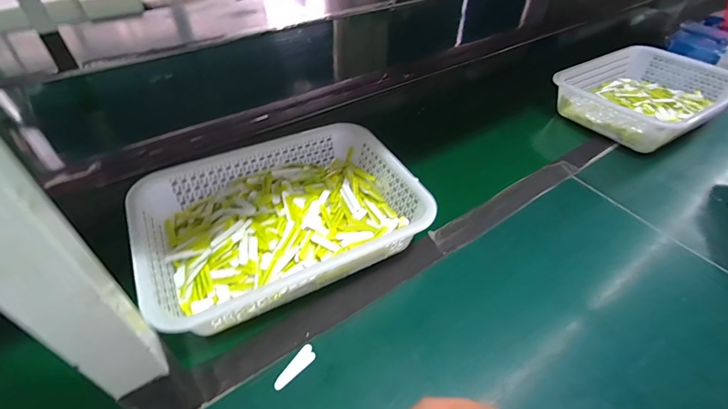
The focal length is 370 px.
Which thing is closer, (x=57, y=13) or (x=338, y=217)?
(x=338, y=217)

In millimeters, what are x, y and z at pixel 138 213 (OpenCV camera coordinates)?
(-290, 12, 486)

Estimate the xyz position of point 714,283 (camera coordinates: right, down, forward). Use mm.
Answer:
(487, 110, 496)

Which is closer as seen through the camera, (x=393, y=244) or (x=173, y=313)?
(x=173, y=313)

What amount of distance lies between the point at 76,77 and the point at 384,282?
972 millimetres

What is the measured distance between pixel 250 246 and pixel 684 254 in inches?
24.67

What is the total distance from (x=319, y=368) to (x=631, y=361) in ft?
1.211

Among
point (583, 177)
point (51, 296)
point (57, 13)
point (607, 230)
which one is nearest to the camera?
point (51, 296)

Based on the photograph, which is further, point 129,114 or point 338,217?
point 129,114

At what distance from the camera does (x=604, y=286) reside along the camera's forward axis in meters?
0.500

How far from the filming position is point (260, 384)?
0.399 meters

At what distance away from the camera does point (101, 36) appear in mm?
1330

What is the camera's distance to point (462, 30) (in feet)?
8.500

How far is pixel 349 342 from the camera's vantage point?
433mm

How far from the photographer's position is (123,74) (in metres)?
1.046

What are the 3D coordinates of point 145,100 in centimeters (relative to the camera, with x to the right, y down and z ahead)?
(-64.3, -30.7, 111.7)

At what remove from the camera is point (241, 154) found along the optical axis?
57.7cm

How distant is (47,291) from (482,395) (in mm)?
389

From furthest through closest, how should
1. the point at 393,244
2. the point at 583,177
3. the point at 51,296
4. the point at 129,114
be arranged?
the point at 129,114 > the point at 583,177 > the point at 393,244 > the point at 51,296

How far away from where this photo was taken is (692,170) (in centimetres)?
69.4

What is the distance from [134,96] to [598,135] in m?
1.206

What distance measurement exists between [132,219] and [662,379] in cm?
66.1

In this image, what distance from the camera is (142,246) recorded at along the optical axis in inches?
17.56
